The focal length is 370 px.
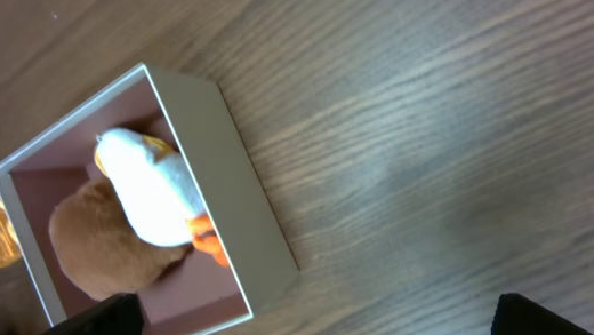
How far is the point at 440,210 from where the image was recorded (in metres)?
0.286

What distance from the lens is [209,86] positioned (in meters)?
0.332

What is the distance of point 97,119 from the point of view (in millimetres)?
322

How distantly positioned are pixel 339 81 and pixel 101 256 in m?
0.244

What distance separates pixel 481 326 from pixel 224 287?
23.1cm

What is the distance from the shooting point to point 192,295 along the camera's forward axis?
1.233ft

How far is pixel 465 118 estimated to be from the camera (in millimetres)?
275

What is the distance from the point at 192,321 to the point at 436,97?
0.273 m

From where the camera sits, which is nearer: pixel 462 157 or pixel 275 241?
pixel 462 157

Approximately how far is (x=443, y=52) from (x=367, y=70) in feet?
0.194

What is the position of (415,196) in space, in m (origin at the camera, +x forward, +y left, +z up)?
(0.292, -0.095, -0.023)

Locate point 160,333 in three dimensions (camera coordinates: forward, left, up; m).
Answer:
(0.332, 0.122, -0.149)

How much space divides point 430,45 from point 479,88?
49 mm

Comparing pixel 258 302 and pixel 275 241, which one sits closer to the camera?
pixel 258 302

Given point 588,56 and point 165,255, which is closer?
point 588,56

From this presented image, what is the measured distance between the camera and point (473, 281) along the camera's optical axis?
0.916ft

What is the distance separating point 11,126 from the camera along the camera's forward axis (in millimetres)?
454

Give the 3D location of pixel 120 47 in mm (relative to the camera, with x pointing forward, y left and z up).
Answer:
(388, 180, 122)

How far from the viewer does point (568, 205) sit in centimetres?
25.4

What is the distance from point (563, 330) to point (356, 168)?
0.798 ft

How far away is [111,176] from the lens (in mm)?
320
